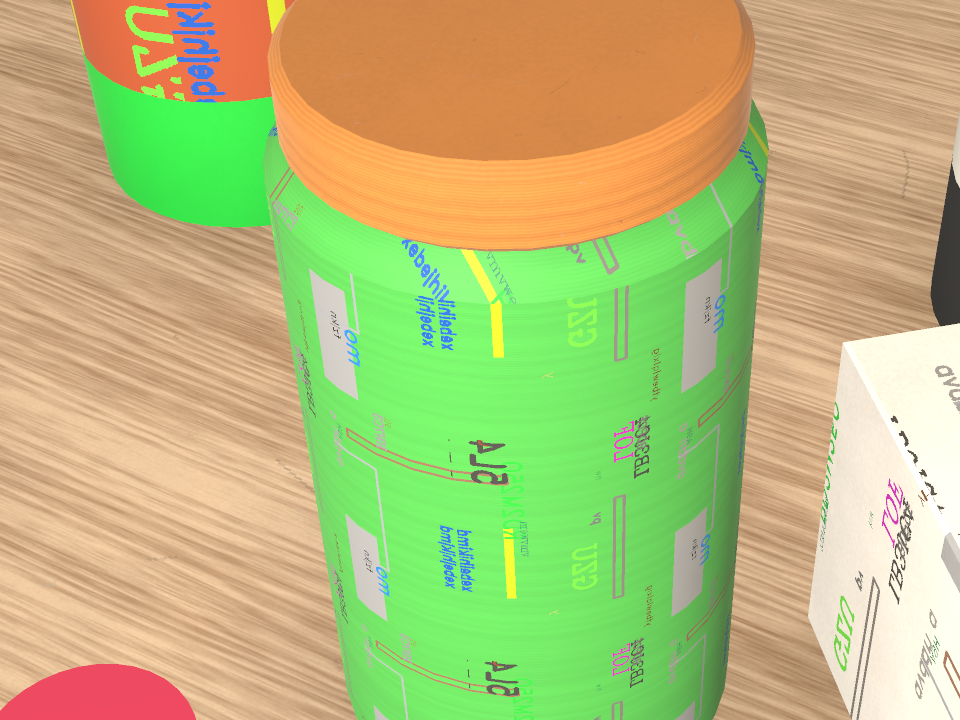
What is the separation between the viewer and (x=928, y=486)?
0.27 meters

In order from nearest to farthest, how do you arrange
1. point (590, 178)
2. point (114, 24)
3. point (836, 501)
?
point (590, 178), point (836, 501), point (114, 24)

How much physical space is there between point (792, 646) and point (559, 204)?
0.507 ft

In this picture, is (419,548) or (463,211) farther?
(419,548)

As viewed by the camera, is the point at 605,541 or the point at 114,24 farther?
the point at 114,24

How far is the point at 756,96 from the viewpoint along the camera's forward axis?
0.49 meters

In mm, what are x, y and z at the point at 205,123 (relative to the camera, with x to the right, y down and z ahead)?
(-71, -61, 437)

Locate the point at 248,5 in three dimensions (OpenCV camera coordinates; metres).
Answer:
(-0.057, -0.087, 0.414)

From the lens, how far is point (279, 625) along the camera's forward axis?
1.165 feet

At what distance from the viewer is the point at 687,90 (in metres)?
0.23

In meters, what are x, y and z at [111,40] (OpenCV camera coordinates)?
(-0.094, -0.081, 0.431)

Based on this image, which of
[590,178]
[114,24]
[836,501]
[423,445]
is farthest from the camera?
[114,24]

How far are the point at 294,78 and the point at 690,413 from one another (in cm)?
7.7

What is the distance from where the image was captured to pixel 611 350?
0.24m

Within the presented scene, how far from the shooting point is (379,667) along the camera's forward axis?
301mm

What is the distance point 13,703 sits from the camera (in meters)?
0.23

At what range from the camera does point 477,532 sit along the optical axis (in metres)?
0.26

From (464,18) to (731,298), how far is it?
0.186 feet

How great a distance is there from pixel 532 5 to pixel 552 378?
0.182 ft

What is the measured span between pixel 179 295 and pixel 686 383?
0.711 feet

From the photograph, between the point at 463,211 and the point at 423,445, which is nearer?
the point at 463,211

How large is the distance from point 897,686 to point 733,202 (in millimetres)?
105

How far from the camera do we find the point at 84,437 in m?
0.40
